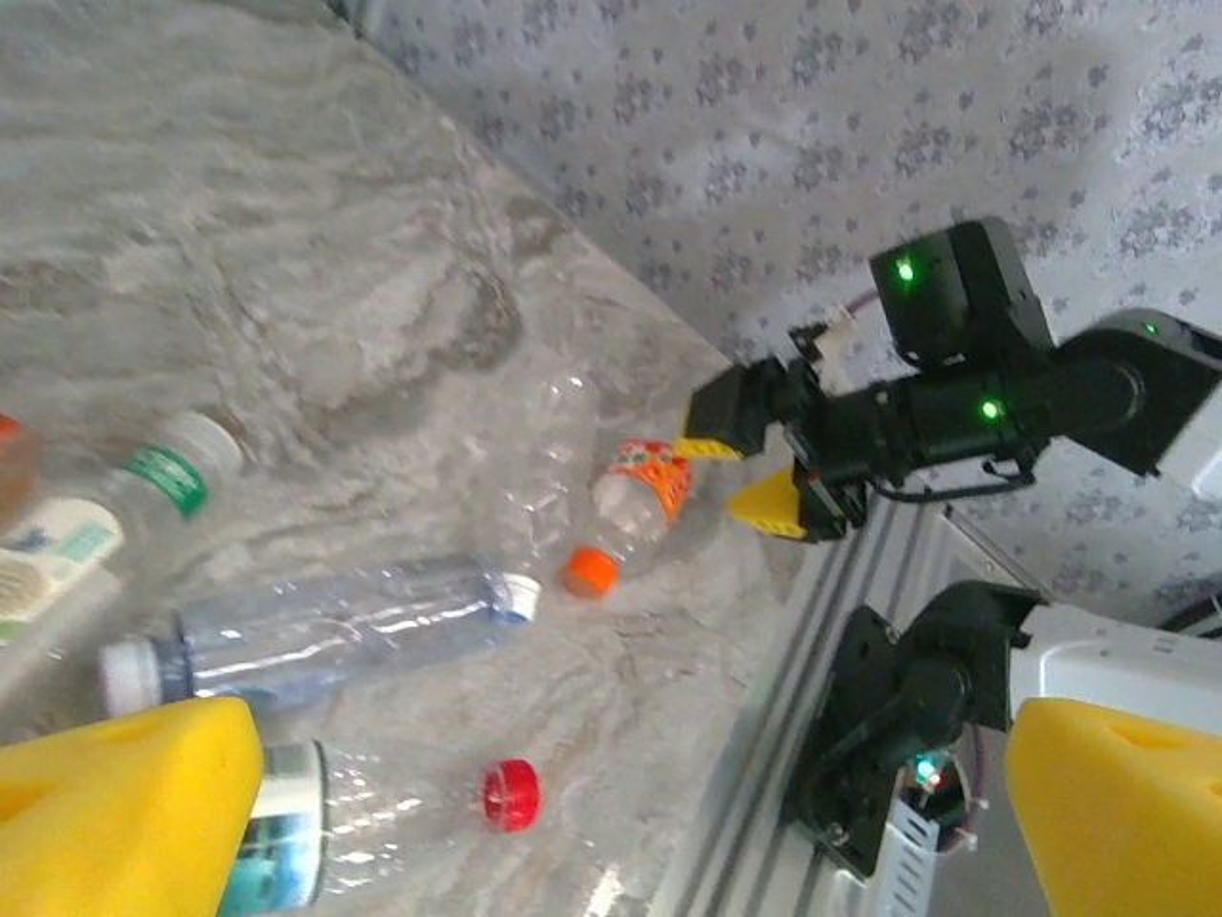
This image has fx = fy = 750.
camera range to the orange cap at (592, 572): 45.9 cm
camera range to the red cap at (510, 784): 34.9 cm
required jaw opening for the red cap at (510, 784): 2.6 cm
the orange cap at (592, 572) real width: 3.1 cm
